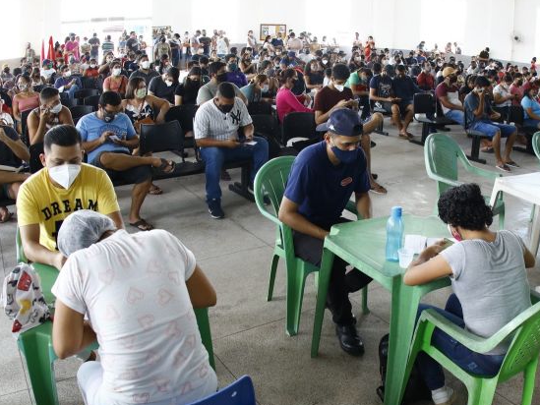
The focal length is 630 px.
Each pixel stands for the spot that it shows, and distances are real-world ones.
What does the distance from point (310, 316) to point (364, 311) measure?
36 centimetres

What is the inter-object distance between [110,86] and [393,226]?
6391 millimetres

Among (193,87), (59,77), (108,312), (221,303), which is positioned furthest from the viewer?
(59,77)

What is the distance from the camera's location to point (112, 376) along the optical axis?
2.11 m

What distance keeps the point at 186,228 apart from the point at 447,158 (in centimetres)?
238

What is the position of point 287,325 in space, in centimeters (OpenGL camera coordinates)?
(11, -75, -379)

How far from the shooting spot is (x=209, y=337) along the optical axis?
2.91 meters

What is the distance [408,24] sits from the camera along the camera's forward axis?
2536cm

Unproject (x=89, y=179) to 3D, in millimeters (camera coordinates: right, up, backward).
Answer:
(-979, 124, -3481)

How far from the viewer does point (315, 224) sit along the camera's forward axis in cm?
367

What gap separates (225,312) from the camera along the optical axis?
162 inches

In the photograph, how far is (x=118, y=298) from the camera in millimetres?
2050

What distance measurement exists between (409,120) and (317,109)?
3.18 meters

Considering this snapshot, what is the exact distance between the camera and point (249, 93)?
27.1 ft

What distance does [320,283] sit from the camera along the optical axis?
3.39 meters

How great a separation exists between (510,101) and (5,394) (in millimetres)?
9195

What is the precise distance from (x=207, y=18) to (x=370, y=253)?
23.4 metres

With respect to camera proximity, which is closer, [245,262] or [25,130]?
[245,262]

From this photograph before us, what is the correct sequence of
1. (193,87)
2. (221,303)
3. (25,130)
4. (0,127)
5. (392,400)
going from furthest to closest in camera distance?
(193,87)
(25,130)
(0,127)
(221,303)
(392,400)

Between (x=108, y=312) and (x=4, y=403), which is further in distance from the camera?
(x=4, y=403)

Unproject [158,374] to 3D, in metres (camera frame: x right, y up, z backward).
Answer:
(-0.37, -0.57, -2.09)

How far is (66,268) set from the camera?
211 cm

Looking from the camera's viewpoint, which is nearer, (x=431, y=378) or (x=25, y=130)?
(x=431, y=378)
